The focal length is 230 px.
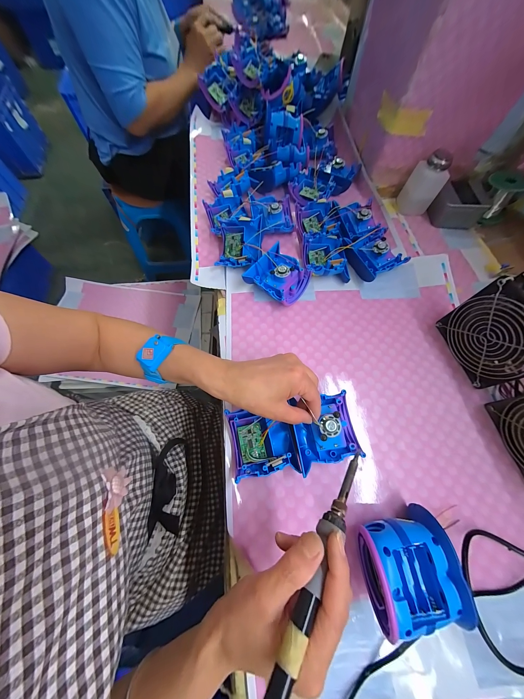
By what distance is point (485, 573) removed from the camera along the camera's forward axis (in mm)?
253

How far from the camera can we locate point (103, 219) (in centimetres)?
141.2

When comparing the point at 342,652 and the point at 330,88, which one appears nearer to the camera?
the point at 342,652

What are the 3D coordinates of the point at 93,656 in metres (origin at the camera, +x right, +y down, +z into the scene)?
(-0.117, 0.214, 0.157)

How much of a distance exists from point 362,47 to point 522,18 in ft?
0.912

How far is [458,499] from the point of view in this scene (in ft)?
0.930

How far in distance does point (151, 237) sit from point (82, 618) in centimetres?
157.8

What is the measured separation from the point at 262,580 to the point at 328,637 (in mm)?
50

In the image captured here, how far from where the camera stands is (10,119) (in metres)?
1.358

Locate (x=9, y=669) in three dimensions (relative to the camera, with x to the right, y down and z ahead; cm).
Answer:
(-14.1, 17.8, 12.6)

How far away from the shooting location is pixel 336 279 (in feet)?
1.348

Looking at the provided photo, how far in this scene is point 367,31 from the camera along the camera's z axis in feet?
1.463

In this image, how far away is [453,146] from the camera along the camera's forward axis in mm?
443

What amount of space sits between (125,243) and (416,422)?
5.630 ft

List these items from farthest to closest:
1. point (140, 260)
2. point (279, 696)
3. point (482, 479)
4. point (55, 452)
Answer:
point (140, 260) → point (482, 479) → point (55, 452) → point (279, 696)

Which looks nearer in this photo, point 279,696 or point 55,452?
point 279,696

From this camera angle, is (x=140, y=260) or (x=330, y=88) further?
(x=140, y=260)

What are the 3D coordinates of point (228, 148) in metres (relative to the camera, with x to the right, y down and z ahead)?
(-0.078, -0.465, 0.520)

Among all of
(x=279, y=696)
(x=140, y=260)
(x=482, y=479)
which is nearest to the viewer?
(x=279, y=696)

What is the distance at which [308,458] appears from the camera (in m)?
0.279

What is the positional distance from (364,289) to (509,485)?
1.105 ft

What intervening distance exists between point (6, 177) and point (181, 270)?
128.2 cm

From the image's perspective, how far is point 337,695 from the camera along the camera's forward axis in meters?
0.214
